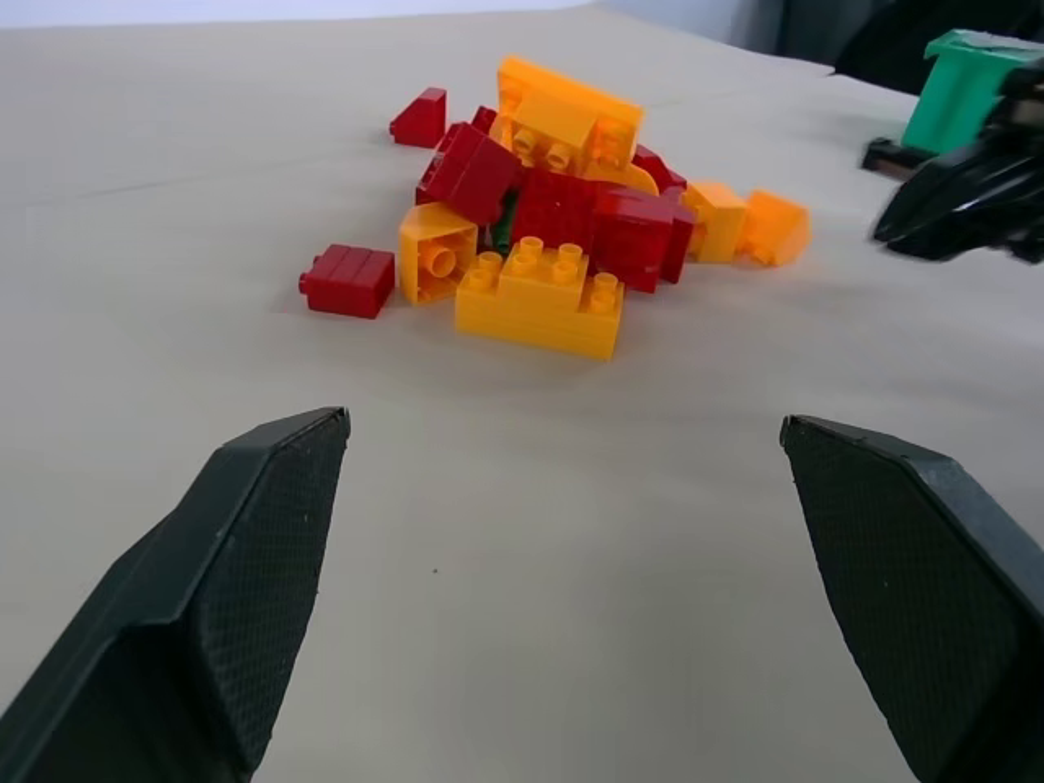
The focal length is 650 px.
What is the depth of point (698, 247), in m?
0.31
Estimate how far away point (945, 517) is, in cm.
6.5
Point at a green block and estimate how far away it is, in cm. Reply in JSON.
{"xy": [508, 221], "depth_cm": 26.5}
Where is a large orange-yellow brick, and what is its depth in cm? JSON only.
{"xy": [542, 296], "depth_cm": 23.6}
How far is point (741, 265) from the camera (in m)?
0.32
